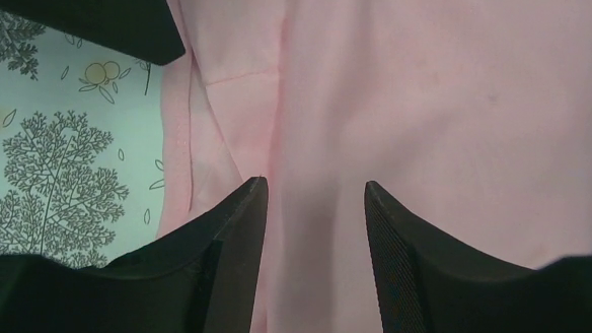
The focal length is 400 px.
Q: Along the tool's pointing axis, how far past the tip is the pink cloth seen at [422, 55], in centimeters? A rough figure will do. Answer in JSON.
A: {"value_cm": 8}
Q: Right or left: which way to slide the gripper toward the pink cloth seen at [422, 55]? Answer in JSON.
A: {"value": "right"}
